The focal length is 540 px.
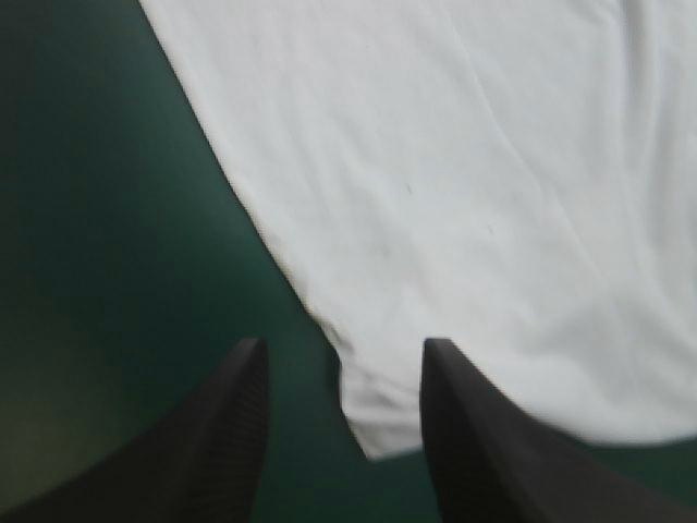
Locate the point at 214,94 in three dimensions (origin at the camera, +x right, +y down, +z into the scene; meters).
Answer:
(-0.069, -0.074, 0.285)

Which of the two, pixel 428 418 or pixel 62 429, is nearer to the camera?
pixel 428 418

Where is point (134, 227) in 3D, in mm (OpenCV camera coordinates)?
(-106, -4, 274)

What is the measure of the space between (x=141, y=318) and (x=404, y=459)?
157 mm

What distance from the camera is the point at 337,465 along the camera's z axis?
28.5cm

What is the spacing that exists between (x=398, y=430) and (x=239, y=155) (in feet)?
0.555

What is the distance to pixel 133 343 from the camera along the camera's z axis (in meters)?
0.271

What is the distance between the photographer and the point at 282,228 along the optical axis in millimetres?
283

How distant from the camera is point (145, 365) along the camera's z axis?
27.2 centimetres

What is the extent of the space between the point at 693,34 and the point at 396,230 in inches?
8.90

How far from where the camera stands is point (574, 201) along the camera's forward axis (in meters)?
0.315

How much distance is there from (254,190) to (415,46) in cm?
12.4

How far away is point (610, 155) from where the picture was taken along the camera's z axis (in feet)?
1.051

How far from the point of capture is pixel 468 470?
8.4cm

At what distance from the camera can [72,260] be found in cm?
27.0

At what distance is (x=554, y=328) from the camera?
0.308 metres

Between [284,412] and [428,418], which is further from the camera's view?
[284,412]

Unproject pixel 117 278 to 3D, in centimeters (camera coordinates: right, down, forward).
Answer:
(-11.4, 2.2, 27.2)

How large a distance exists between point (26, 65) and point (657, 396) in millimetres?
389

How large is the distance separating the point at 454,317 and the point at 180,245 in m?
0.152
